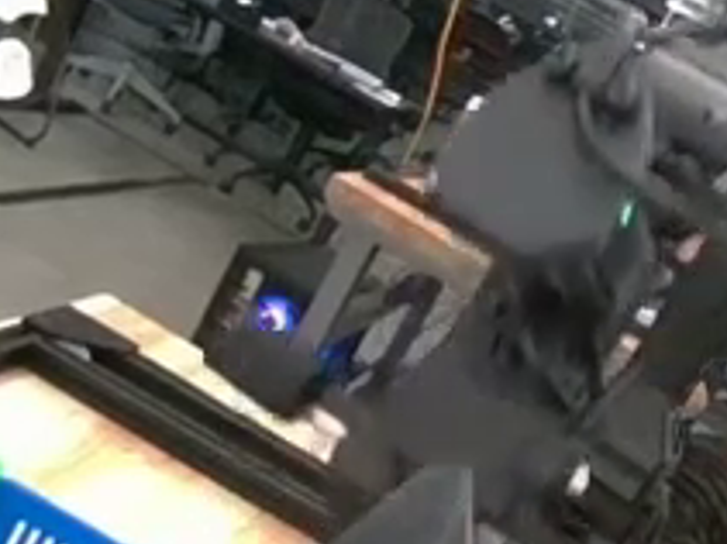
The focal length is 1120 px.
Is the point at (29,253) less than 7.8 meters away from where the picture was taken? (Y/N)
Y

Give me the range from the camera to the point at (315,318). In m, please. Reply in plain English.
About 2.04 meters from the camera.

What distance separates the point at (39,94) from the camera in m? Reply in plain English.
About 4.18 meters from the camera.

